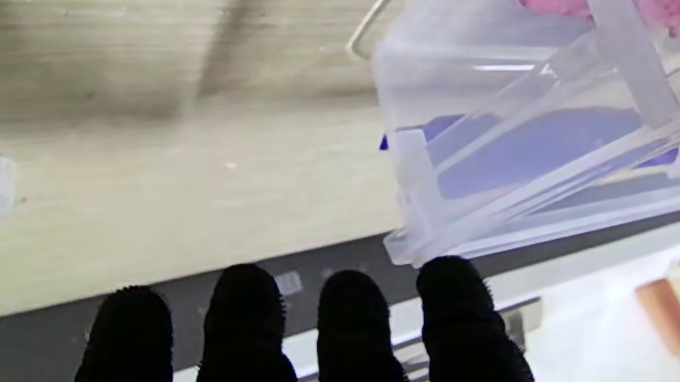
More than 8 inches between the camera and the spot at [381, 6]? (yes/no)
no

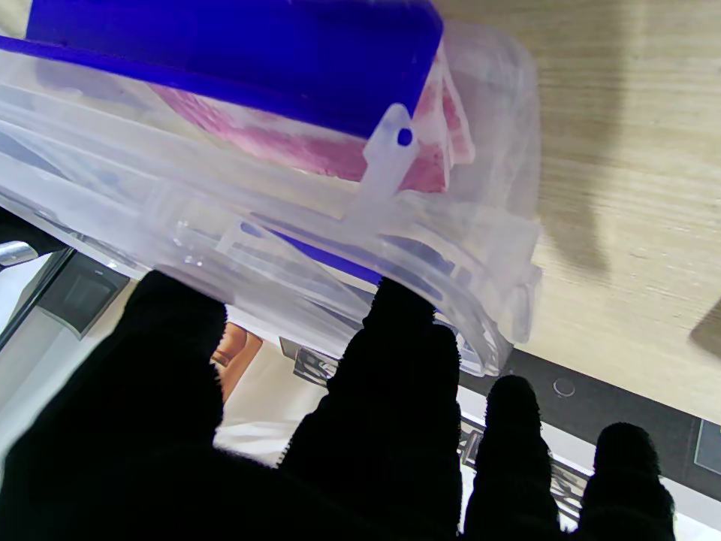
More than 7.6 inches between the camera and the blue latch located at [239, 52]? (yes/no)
no

